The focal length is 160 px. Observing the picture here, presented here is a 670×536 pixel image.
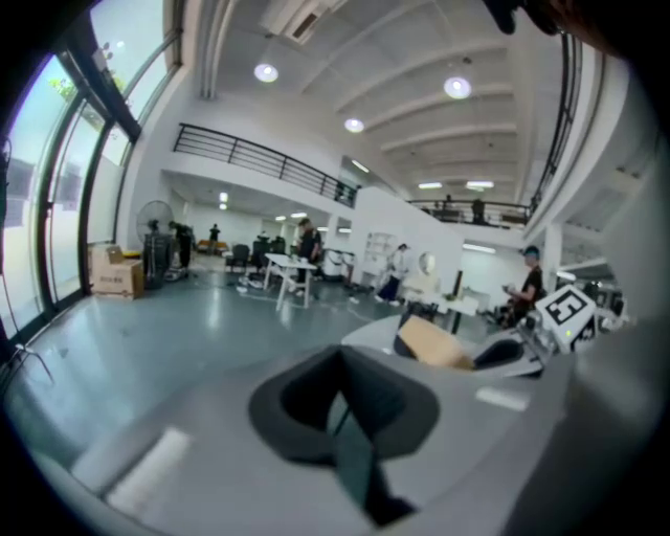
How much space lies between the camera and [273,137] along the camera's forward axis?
3.683 meters

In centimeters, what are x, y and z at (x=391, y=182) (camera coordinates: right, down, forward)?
(274.6, -447.5, 728.8)

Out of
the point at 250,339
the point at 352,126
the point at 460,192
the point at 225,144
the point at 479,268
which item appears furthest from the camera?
the point at 460,192

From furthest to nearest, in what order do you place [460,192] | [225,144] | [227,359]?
[460,192] → [225,144] → [227,359]

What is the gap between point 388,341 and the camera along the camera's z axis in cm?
64.7

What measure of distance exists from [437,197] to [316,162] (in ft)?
23.021

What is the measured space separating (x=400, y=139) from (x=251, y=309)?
785.7 cm

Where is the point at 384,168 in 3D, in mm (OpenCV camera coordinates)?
(2293, -4956, 6741)

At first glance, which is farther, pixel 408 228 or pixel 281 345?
pixel 408 228

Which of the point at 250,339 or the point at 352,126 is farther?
the point at 352,126

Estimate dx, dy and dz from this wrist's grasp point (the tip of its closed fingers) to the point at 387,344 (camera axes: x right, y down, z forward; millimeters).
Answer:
(207, 274, 510)

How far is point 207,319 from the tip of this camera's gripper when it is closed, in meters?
2.173

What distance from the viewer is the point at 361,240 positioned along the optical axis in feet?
17.787

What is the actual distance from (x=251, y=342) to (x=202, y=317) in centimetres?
80.0

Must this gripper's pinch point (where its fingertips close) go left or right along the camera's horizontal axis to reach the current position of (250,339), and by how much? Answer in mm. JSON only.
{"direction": "left", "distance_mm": 919}

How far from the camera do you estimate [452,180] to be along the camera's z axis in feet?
20.775

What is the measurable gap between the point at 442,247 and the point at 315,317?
11.532 ft

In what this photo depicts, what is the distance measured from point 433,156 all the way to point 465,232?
3912 millimetres

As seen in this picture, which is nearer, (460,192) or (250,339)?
(250,339)

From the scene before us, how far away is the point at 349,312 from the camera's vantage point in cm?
278.6

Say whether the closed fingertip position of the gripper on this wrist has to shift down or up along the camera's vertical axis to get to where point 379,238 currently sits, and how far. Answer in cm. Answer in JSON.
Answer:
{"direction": "up", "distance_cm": 104.4}

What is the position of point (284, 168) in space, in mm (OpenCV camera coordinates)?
(-1593, -3014, 4067)

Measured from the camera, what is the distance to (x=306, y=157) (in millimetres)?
4504

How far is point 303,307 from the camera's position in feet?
8.530

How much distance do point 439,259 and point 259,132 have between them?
19.991 feet

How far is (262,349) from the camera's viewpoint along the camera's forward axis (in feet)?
4.413

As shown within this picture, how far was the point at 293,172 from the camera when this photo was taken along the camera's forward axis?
426.6cm
